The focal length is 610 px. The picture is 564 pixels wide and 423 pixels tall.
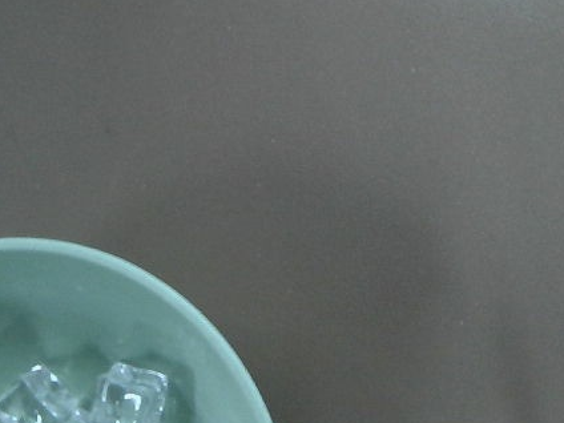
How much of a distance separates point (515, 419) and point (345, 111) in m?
0.11

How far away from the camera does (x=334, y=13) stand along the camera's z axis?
20.9cm

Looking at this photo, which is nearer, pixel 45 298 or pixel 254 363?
pixel 45 298

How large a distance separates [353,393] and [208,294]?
55 mm

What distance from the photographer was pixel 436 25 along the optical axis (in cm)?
20.8

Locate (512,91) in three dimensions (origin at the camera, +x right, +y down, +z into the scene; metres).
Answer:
(0.075, -0.040, 0.207)

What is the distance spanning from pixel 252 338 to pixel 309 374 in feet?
0.07

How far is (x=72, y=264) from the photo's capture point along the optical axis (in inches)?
6.62

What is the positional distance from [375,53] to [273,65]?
0.113 ft

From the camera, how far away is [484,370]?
7.88 inches

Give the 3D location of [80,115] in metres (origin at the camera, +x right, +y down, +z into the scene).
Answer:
(-0.069, -0.033, 0.206)

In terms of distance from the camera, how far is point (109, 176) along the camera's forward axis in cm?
20.5

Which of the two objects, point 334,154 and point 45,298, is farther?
point 334,154

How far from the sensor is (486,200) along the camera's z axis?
204mm

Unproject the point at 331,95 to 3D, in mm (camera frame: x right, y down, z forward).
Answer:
(17, -39, 206)

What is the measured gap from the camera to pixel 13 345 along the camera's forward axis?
18.5cm

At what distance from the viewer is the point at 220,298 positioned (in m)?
0.20

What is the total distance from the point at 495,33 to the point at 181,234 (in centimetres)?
12.4

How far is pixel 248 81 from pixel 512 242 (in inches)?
3.95

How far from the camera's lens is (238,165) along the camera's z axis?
0.20 meters
